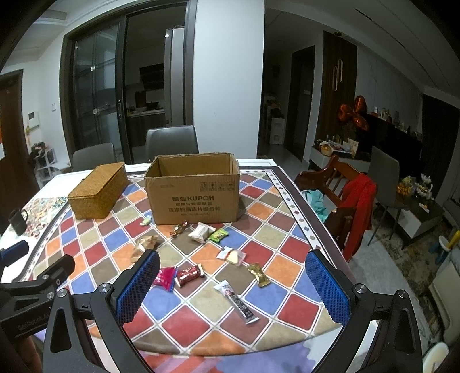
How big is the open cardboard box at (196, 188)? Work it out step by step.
Physical size ≈ 22.9 cm
Edge pixels: (145, 190), (239, 187)
Size in pixels = sqrt((239 - 145)^2 + (190 - 187)^2) = 94 px
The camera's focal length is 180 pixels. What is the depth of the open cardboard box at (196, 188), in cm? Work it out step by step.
Depth = focal length * physical size / size in pixels = 180 * 22.9 / 94 = 43.9 cm
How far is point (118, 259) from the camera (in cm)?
35.1
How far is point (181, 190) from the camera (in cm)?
40.9
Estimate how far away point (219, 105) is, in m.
1.389
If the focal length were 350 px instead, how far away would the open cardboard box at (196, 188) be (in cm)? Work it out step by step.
Depth = focal length * physical size / size in pixels = 350 * 22.9 / 94 = 85.3 cm
